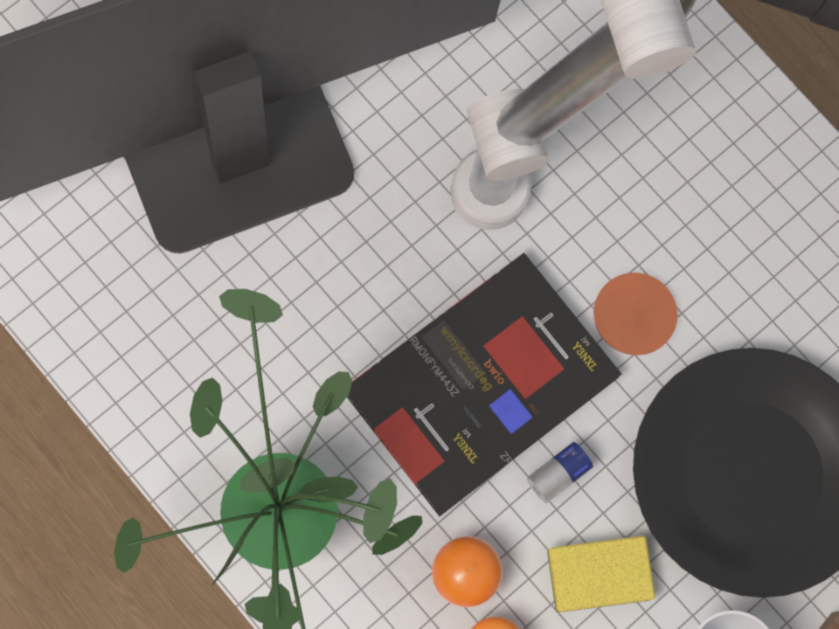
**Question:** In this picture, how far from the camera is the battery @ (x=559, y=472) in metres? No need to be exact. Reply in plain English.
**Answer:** Estimated at 1.8 meters.

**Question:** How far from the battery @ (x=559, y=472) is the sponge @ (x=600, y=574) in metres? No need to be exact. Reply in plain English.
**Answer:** Roughly 0.1 meters.

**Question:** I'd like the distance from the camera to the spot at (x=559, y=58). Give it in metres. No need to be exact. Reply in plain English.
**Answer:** 1.9 meters from the camera.

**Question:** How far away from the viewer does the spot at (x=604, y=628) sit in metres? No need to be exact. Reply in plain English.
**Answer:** About 1.8 meters.

